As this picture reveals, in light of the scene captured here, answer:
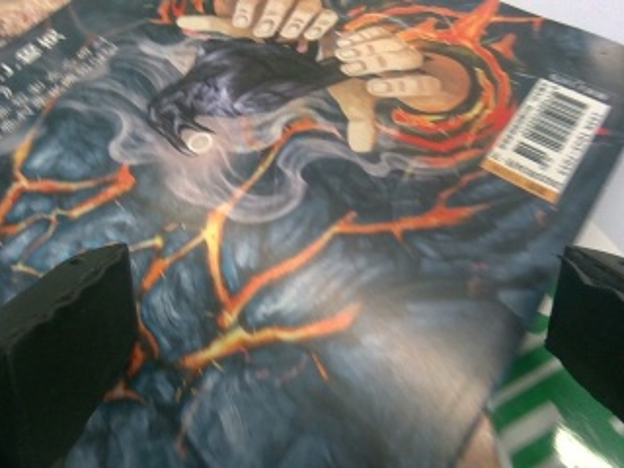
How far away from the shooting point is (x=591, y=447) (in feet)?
0.30

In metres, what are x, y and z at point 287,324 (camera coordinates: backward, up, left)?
(-0.094, -0.020, 0.005)

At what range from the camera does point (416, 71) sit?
0.13 meters

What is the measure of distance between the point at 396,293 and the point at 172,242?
5.5 centimetres

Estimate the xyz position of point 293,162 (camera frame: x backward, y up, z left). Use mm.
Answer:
(-114, 19, 5)

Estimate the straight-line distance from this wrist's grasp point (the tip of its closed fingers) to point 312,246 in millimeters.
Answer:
12

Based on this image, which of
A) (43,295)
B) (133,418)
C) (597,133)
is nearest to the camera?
(43,295)

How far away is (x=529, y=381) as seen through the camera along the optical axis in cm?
10.0

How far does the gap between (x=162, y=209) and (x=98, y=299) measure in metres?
0.04

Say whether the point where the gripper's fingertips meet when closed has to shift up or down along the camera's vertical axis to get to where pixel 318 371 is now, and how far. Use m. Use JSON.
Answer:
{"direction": "down", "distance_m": 0.023}

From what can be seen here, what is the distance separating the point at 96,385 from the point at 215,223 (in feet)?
0.16

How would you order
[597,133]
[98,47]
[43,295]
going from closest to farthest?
1. [43,295]
2. [597,133]
3. [98,47]

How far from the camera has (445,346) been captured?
91 mm

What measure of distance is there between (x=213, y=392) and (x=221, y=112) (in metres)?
0.08

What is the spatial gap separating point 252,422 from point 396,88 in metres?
0.10

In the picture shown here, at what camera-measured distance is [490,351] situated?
9.0 cm

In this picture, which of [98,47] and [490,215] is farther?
[98,47]

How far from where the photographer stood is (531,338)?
0.10 metres

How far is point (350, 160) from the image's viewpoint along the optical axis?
0.11 meters

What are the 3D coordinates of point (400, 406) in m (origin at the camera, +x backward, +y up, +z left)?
(-0.086, -0.035, -0.018)

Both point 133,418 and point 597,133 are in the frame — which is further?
point 597,133

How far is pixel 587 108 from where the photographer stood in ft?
0.39

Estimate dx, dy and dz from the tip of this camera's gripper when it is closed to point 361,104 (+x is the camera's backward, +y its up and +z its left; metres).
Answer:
(-0.011, 0.044, -0.008)

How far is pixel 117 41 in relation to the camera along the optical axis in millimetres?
141

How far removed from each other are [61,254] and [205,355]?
1.83 inches

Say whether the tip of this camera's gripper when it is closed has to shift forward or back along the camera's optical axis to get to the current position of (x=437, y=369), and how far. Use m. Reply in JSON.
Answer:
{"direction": "back", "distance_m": 0.023}

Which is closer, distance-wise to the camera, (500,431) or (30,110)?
(500,431)
